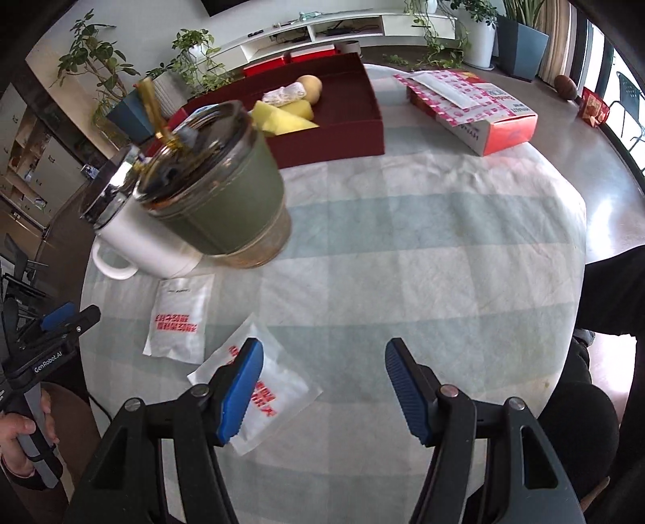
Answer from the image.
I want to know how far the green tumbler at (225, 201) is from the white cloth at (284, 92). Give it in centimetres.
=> Approximately 21.9 cm.
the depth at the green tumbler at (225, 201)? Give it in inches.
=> The camera is 4.7 in from the green tumbler at (225, 201).
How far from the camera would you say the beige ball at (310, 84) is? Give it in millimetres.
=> 253 mm from the camera.
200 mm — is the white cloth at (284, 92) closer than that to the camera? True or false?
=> false
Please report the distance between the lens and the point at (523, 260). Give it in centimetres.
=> It's 14.9 cm away.
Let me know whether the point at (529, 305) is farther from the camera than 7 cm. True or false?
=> true
